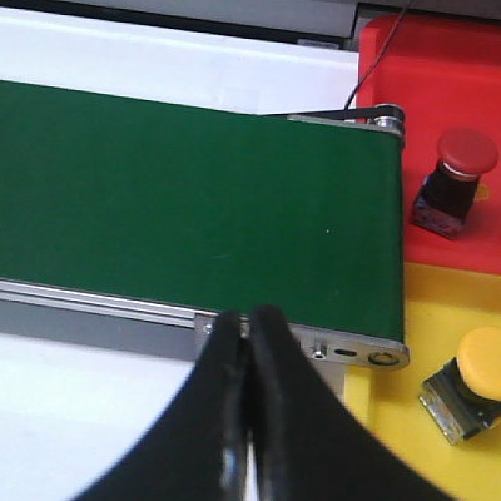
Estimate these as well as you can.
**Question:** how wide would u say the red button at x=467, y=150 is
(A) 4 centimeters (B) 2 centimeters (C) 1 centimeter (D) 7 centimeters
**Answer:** (A) 4 centimeters

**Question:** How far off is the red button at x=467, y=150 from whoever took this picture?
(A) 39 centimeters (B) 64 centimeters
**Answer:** (A) 39 centimeters

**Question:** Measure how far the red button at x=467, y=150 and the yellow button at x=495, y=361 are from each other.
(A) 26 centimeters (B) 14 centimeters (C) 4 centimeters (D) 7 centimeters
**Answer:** (B) 14 centimeters

